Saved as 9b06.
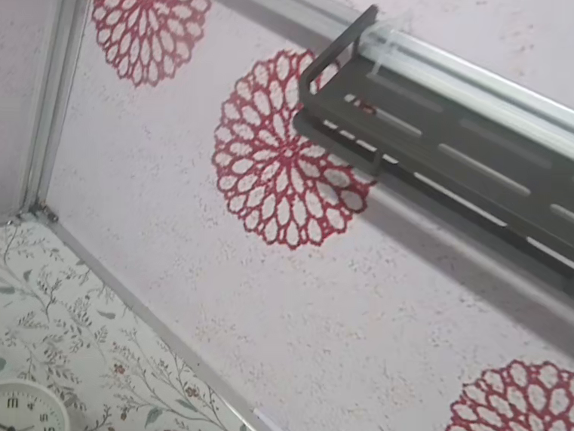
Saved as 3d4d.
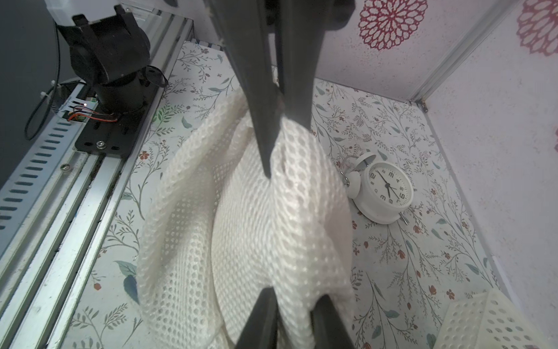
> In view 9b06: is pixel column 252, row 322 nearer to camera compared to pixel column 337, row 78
Nope.
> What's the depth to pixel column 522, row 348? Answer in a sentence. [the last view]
Pixel column 522, row 348 sits 332mm from the camera.
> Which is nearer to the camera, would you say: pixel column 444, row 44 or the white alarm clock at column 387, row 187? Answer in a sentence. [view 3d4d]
The nearer to the camera, of pixel column 444, row 44 and the white alarm clock at column 387, row 187, is the white alarm clock at column 387, row 187.
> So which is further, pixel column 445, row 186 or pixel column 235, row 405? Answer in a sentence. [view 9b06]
Of pixel column 445, row 186 and pixel column 235, row 405, the one sitting further away is pixel column 235, row 405.
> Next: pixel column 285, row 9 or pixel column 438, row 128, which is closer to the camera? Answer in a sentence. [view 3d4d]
Comparing pixel column 285, row 9 with pixel column 438, row 128, the nearer to the camera is pixel column 285, row 9.
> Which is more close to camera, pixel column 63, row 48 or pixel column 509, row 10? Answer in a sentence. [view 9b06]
Looking at pixel column 63, row 48 and pixel column 509, row 10, what sits nearer the lens is pixel column 509, row 10.
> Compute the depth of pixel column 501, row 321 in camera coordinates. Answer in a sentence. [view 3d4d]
The depth of pixel column 501, row 321 is 338mm.
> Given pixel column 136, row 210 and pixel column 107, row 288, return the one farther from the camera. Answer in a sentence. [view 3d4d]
Of pixel column 136, row 210 and pixel column 107, row 288, the one sitting further away is pixel column 136, row 210.
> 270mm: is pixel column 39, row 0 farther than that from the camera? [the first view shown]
Yep.
